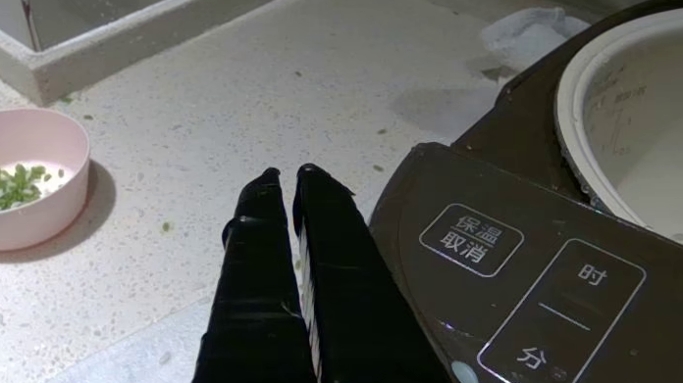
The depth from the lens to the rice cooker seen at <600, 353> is 14.8 cm.
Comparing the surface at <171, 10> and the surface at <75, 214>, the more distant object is the surface at <171, 10>.
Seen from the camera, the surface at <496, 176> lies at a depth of 18.8 cm.
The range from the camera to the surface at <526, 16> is 58.1 cm.
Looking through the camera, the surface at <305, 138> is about 51.9 cm away.
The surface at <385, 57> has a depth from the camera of 62.6 cm.
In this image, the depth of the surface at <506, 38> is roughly 57.7 cm.
